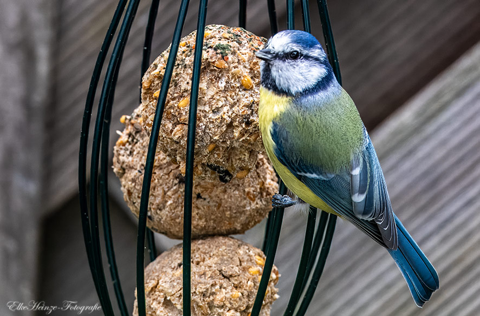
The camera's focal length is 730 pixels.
(1) How much distance separates the camera from the bird at (329, 151)?
(A) 0.575 m
(B) 1.261 m
(C) 0.120 m
(D) 0.262 m
Solution: D
(2) How much distance separates the camera from the point at (376, 232)?
(A) 0.264 m
(B) 0.097 m
(C) 0.059 m
(D) 0.160 m
Solution: A
(3) How much distance separates the camera from the point at (260, 99)?
(A) 0.550 m
(B) 0.255 m
(C) 1.185 m
Solution: B
